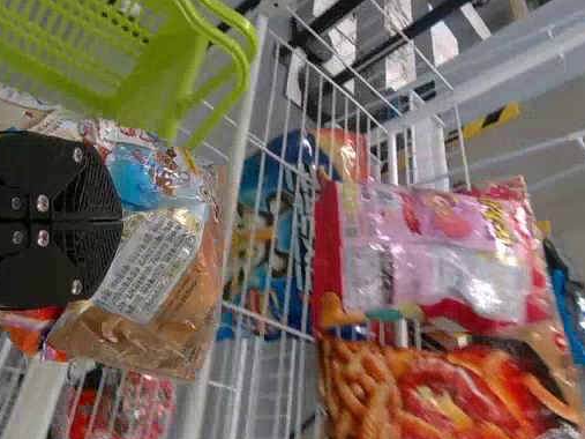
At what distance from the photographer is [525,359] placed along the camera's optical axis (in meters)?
0.356

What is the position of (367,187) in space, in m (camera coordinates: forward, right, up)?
(0.439, 0.071, 0.030)

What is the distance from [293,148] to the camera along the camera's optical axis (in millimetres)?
582

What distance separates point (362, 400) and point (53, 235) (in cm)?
29.3

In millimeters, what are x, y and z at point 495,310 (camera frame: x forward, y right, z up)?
(401, 176, -79)

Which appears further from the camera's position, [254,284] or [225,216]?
[254,284]

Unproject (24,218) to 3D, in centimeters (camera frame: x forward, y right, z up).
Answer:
(12.1, -7.3, 0.0)

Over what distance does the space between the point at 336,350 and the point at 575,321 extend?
4.505ft

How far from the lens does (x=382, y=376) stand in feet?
1.192

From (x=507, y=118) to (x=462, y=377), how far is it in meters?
1.963

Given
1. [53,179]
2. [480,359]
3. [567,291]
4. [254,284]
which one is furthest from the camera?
[567,291]

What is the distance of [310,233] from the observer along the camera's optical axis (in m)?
0.535

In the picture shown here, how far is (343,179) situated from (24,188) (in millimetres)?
470

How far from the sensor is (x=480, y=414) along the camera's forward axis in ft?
1.110

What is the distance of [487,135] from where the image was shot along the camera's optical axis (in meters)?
2.077

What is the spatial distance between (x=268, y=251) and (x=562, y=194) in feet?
5.066

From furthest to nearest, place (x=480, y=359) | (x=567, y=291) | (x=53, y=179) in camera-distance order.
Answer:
(x=567, y=291) > (x=480, y=359) > (x=53, y=179)

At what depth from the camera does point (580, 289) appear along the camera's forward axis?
61.34 inches

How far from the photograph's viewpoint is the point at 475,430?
1.098 ft

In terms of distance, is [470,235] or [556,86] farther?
[556,86]

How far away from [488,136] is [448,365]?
6.370 feet

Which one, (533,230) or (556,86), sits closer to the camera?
(533,230)

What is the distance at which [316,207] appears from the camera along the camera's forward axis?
1.491 feet
